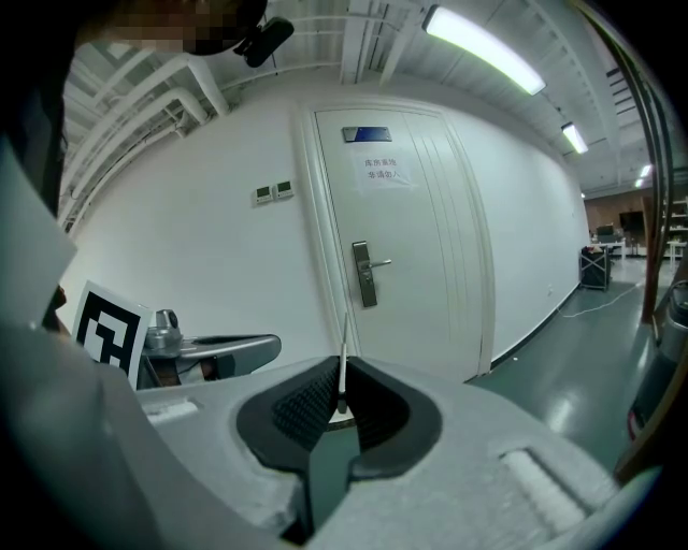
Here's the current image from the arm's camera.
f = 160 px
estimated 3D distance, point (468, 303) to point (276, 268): 43.5 in
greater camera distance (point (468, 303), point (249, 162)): point (468, 303)
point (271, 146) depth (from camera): 27.4 in
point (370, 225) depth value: 30.5 in
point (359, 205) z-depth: 30.1 in
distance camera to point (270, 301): 29.4 in
